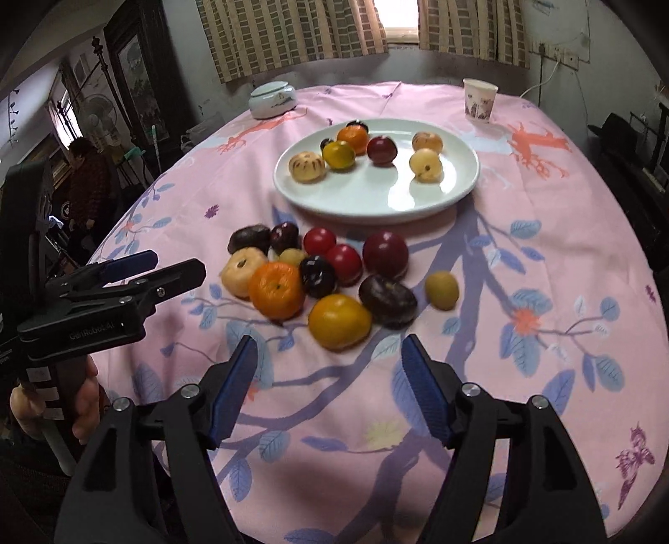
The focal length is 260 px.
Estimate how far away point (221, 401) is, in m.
0.072
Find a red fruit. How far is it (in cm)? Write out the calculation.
Position in the image: (384, 250)
Opposite edges: (363, 248), (408, 259)
Size in pixels = √((408 - 363)² + (259 - 248)²) = 46 px
True size ≈ 3.7 cm
Distance = focal length · true size / size in pixels = 260 · 3.7 / 46 = 20.9 cm
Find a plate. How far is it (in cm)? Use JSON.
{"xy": [368, 193], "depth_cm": 28.2}
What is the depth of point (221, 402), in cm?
7.1
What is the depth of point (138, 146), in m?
1.384
